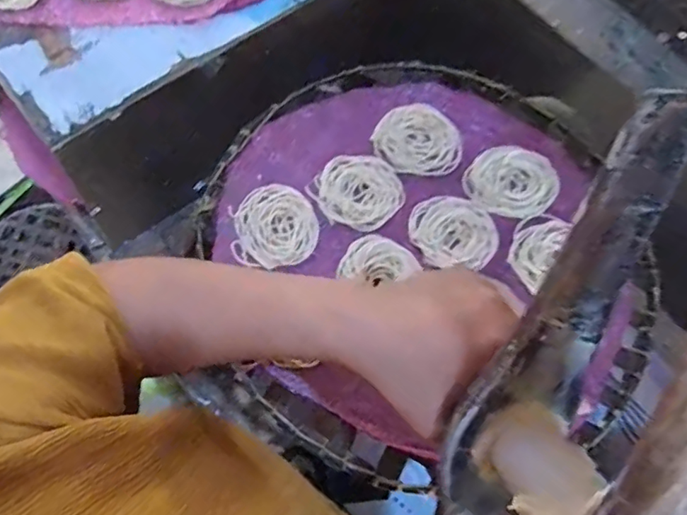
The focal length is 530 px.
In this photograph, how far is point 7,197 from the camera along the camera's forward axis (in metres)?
1.38

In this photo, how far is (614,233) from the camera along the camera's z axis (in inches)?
8.19

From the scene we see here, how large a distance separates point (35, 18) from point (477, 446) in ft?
1.64

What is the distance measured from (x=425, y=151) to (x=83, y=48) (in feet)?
1.07

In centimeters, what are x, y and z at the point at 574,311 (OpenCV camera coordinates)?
(8.9, 2.2, 22.6)

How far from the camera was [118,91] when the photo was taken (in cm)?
44.5

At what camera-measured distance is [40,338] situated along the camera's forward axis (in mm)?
251

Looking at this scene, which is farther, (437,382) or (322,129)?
(322,129)

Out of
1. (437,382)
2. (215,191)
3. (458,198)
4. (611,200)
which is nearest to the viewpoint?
(611,200)

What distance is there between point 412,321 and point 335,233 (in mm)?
203

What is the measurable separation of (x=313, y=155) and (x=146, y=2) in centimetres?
21.4

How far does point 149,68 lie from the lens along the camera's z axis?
456mm

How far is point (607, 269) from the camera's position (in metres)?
0.22

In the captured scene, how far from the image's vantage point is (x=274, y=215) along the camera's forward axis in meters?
0.46

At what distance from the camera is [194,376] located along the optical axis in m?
0.60

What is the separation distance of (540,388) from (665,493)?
0.08m

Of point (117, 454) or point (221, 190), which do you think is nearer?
point (117, 454)

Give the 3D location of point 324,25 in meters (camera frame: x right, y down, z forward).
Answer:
(-0.023, -0.236, 0.552)

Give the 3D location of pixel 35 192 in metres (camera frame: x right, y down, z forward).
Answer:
(-0.845, -0.178, 1.360)

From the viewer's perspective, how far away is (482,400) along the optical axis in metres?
0.24

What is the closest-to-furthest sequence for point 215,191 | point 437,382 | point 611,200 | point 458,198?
1. point 611,200
2. point 437,382
3. point 215,191
4. point 458,198

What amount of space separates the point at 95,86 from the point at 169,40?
8.1 cm
